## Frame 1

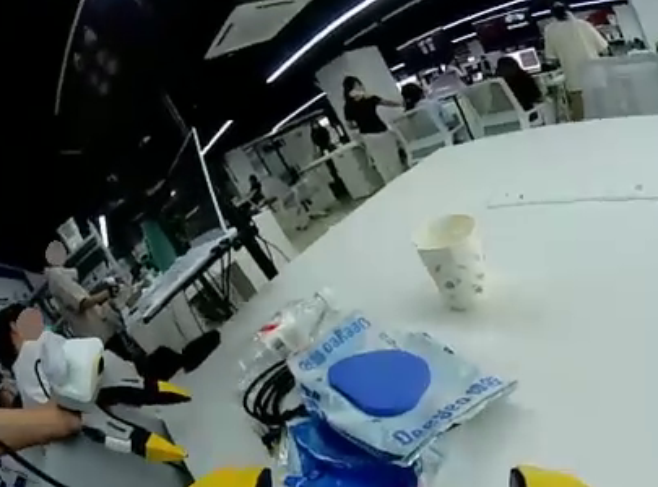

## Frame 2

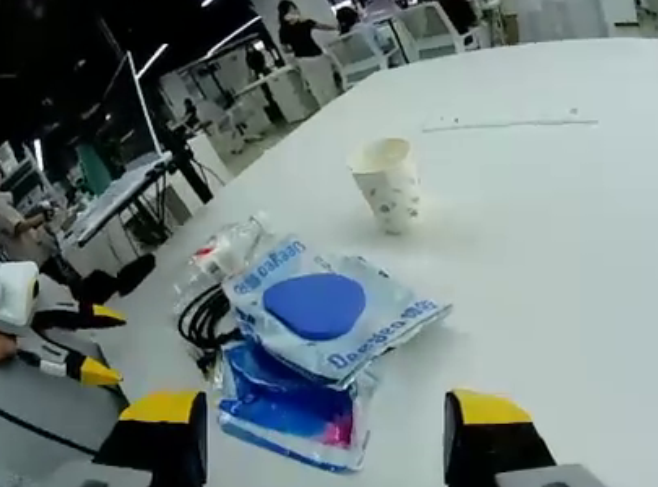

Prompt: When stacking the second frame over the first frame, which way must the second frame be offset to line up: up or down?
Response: down

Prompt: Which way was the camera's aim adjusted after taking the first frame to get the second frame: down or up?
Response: down

